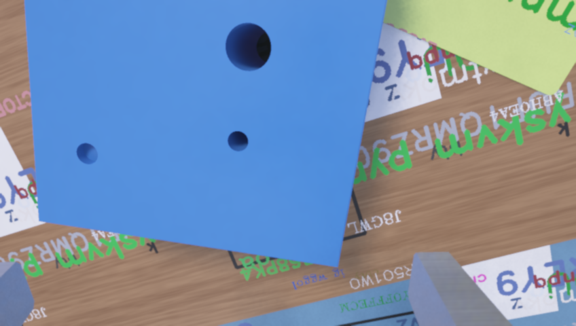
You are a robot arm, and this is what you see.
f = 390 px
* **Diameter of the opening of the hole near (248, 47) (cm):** 1.4 cm
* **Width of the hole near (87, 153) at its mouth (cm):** 0.7 cm
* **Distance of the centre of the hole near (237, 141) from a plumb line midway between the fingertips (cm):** 1.7 cm
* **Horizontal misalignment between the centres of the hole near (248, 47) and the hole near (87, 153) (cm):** 6.6 cm
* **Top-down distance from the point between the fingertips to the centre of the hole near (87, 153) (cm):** 6.0 cm
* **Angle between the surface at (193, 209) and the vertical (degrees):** 90 deg
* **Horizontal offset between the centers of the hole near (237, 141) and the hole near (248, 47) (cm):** 3.0 cm
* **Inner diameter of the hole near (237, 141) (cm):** 0.7 cm
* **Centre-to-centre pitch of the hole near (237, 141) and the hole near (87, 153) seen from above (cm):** 5.2 cm
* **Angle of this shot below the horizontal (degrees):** 73 deg
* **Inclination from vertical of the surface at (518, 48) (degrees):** 90 deg
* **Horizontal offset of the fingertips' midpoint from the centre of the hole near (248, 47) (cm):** 4.5 cm
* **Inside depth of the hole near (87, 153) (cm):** 0.4 cm
